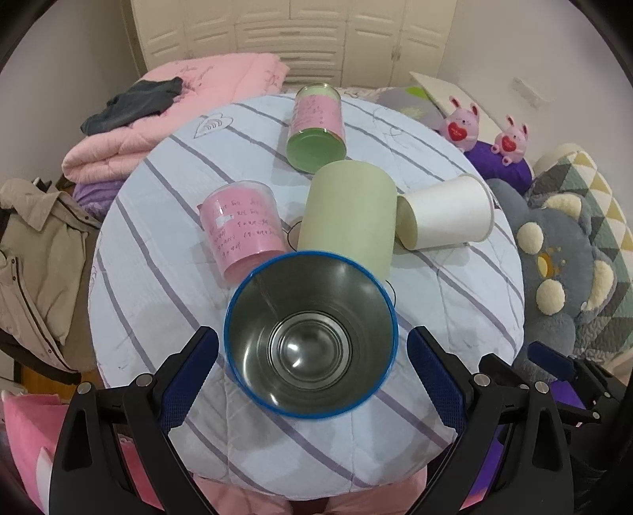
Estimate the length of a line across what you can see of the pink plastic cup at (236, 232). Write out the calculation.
True size ≈ 6.0 cm
Edges: (207, 242), (279, 218)
Size in the image = √((279 − 207)² + (242 − 218)²) = 76 px
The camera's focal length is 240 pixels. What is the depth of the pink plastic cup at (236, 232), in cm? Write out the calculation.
Distance from the camera = focal length × true size / size in the image = 240 × 6.0 / 76 = 18.9 cm
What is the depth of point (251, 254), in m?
0.164
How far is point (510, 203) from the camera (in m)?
0.528
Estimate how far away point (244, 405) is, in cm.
15.7
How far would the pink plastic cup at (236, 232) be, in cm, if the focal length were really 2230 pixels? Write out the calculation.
Distance from the camera = focal length × true size / size in the image = 2230 × 6.0 / 76 = 176.1 cm
